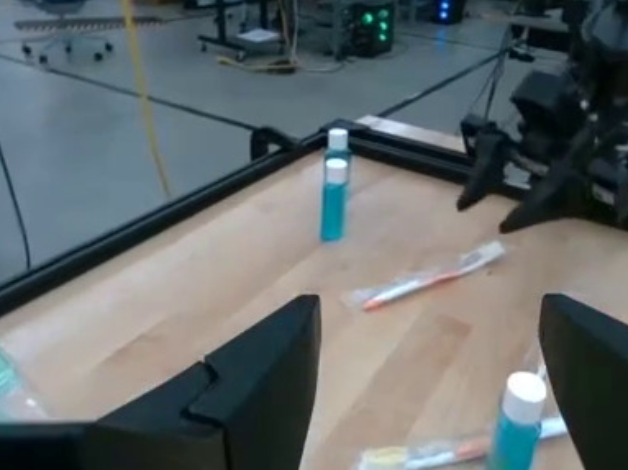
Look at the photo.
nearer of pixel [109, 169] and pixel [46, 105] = pixel [109, 169]
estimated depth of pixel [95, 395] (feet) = 1.4
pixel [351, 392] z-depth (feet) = 1.4
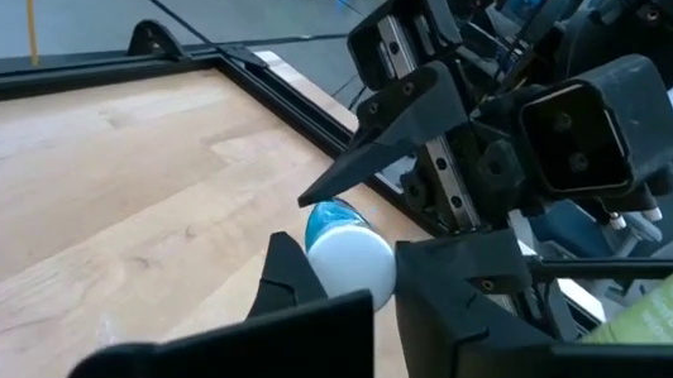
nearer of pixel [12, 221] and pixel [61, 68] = pixel [12, 221]
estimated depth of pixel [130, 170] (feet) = 1.3
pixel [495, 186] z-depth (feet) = 0.6
